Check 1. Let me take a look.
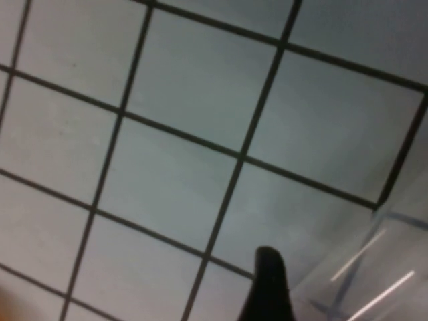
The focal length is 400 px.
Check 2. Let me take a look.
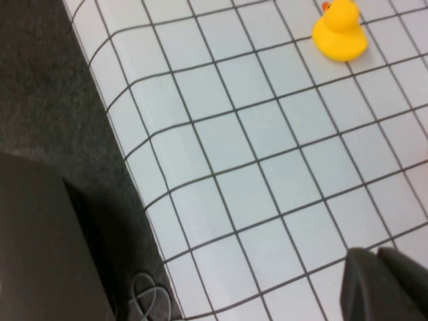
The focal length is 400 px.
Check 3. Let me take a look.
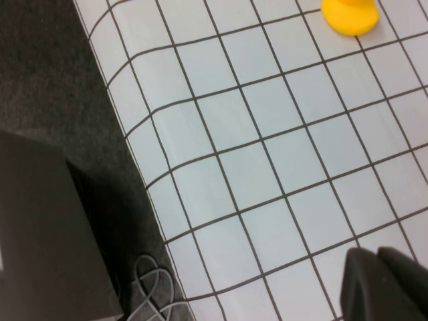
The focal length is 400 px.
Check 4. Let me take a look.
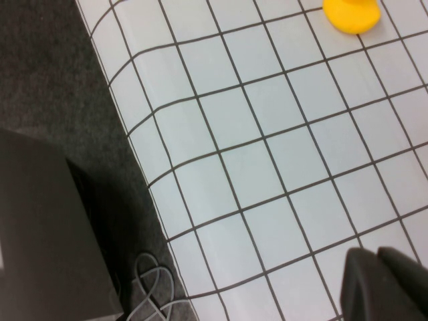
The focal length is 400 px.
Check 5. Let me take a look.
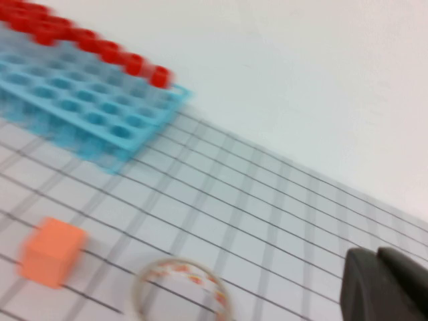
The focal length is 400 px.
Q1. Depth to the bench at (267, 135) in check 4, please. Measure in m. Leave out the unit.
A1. 0.336

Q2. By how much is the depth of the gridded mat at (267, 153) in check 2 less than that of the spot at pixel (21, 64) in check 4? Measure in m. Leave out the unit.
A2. 0.511

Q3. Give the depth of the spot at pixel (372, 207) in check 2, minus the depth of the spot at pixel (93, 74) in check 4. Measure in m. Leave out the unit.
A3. -0.519

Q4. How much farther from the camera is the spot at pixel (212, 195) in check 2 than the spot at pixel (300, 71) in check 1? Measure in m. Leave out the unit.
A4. 0.171

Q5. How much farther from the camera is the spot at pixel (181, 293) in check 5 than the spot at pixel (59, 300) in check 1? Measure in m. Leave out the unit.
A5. 0.184

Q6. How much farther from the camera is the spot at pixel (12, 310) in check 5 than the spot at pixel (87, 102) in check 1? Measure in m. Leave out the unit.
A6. 0.129

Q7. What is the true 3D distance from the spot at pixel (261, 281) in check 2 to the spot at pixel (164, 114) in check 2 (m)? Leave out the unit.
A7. 0.157

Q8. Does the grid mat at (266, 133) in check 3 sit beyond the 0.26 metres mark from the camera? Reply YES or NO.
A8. YES.

